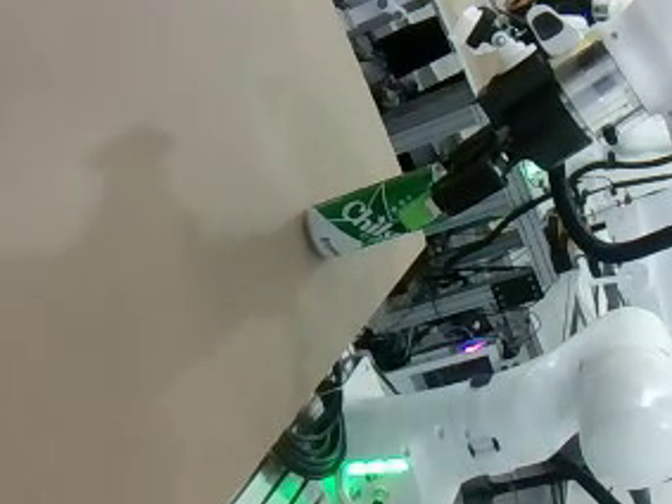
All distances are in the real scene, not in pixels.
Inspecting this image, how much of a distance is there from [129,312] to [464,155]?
0.324 metres

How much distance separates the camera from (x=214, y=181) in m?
0.669

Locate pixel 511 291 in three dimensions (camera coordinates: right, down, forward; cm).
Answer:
(54.5, 11.5, 263.9)

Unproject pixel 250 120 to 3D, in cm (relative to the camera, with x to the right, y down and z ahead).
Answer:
(-7.3, -11.6, 74.9)

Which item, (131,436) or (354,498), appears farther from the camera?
(354,498)

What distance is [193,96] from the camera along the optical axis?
2.211 ft

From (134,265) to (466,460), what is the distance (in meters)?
0.524

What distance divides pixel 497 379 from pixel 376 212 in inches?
11.42

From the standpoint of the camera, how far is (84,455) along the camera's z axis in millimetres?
452

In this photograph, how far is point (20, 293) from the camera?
0.447 metres

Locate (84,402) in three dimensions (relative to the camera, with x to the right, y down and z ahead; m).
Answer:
(-0.141, 0.084, 0.465)

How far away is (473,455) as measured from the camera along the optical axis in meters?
0.926

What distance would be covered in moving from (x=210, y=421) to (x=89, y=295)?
12.8cm

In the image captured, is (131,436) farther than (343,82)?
No

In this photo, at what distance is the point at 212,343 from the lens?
0.597m

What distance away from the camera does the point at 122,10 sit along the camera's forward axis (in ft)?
2.031

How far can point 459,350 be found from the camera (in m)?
2.829

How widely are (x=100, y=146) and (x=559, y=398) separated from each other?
56.2cm

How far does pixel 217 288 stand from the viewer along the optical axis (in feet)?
2.043

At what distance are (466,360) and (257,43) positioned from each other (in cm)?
212.9
